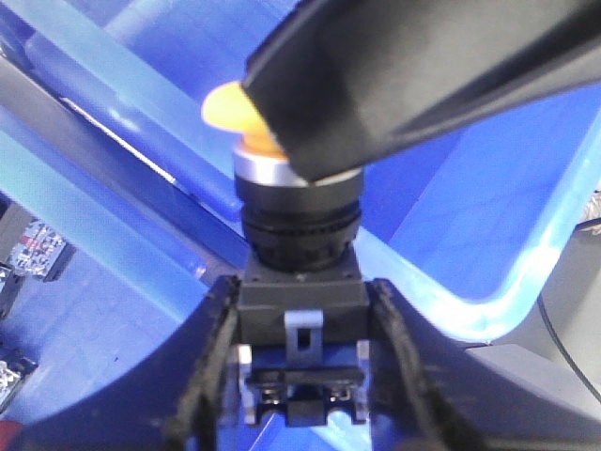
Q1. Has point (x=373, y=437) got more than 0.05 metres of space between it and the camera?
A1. yes

